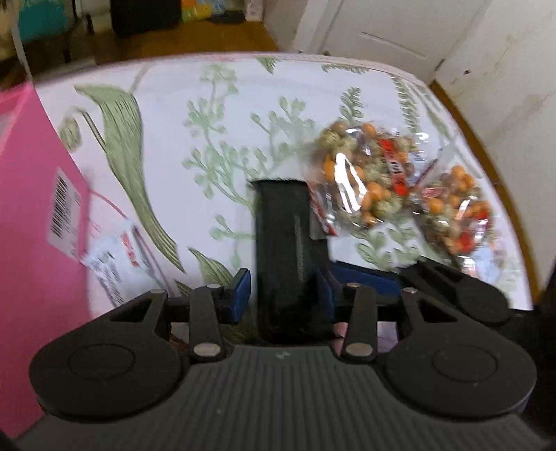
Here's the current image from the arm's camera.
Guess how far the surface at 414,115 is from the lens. 31.1 cm
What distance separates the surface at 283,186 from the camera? 19.3 cm
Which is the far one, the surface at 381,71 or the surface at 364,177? The surface at 381,71
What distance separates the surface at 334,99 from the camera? 27.9 cm
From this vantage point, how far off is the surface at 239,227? 18.5 cm
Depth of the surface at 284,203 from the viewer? 18.4 cm
